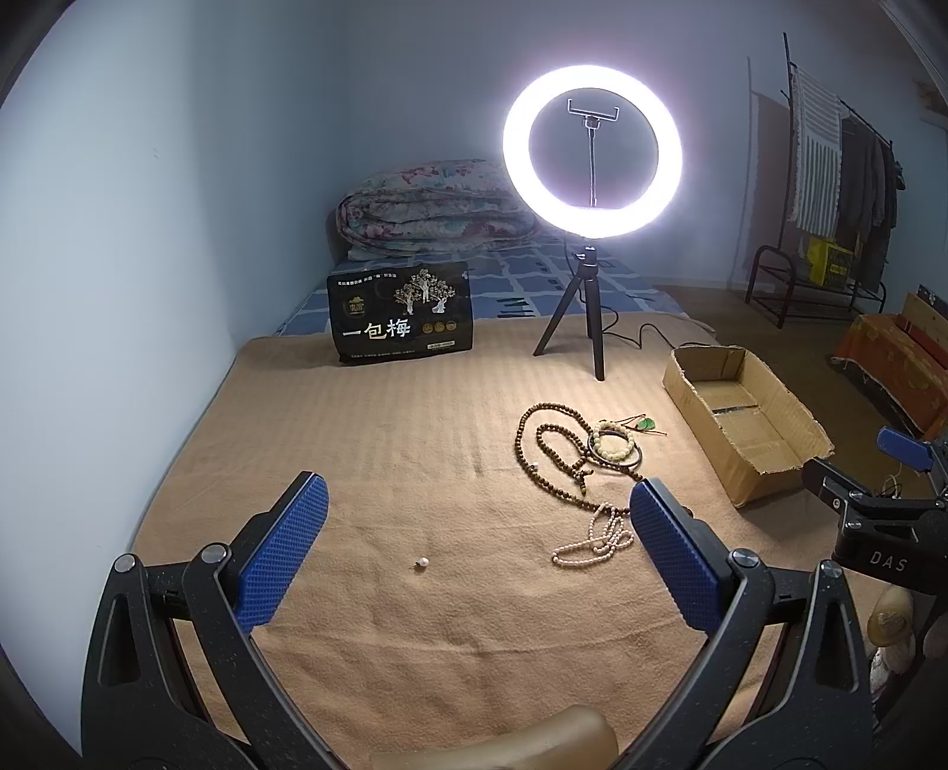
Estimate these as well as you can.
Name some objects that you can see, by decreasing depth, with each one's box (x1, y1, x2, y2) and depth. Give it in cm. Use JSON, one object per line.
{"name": "black package", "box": [327, 261, 473, 363], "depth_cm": 58.8}
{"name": "ring light", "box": [503, 65, 683, 239], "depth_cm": 47.7}
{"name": "cardboard box", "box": [663, 346, 834, 507], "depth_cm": 39.8}

